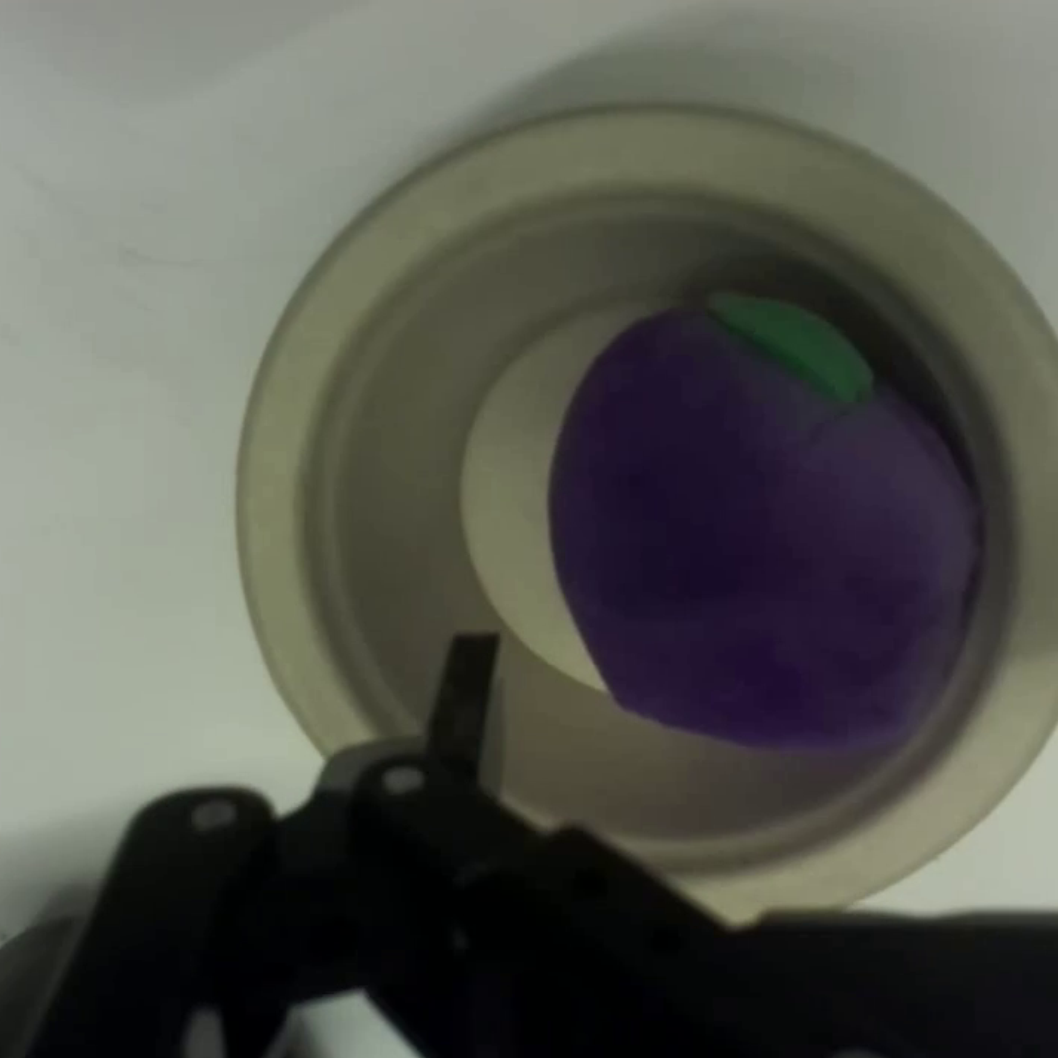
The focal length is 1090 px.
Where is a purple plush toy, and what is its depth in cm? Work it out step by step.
Location: (766, 551)
Opposite edges: (555, 460), (959, 636)
Apparent size = sqrt((959 - 555)^2 + (636 - 460)^2) = 441 px
True size: about 7.4 cm
Depth = focal length * true size / apparent size = 1090 * 7.4 / 441 = 18.3 cm
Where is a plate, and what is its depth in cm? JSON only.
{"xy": [284, 475], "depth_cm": 21.5}
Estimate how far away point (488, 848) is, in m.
0.100
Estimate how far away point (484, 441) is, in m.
0.236
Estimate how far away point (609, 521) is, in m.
0.179
